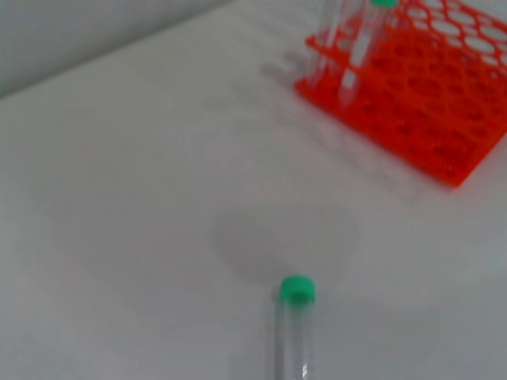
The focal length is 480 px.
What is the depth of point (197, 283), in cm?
30.4
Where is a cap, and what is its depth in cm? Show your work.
Position in the image: (296, 288)
Endpoints: (280, 290), (314, 290)
Size in pixels = 314 − 280 = 34 px
Physical size ≈ 2.2 cm
Distance = focal length × physical size / size in pixels = 480 × 2.2 / 34 = 31.1 cm
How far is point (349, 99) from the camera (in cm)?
43.7
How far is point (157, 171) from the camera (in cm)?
36.0
